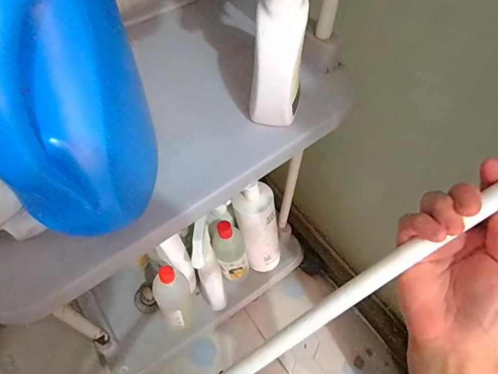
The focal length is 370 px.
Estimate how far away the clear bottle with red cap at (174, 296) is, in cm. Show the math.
Endpoints: (162, 265), (183, 328)
True size ~ 11.7 cm
Apparent size = sqrt((183 - 162)**2 + (328 - 265)**2) = 66 px
Depth = focal length * true size / apparent size = 370 * 11.7 / 66 = 65.6 cm
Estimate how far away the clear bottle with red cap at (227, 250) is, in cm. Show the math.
Endpoints: (220, 219), (240, 279)
True size ~ 12.3 cm
Apparent size = sqrt((240 - 220)**2 + (279 - 219)**2) = 63 px
Depth = focal length * true size / apparent size = 370 * 12.3 / 63 = 72.2 cm
